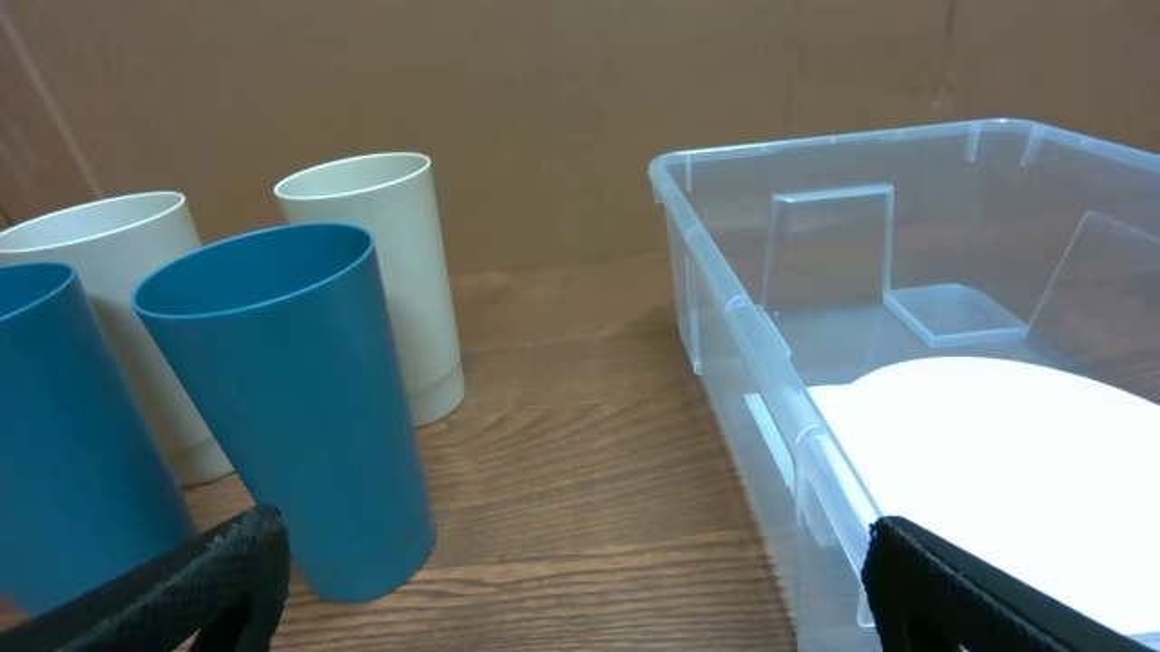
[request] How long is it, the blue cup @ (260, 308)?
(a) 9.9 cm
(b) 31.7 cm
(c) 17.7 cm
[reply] c
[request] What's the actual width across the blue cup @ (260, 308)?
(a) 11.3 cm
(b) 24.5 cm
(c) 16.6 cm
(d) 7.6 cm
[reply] d
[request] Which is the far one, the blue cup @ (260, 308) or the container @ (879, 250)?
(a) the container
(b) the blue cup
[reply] a
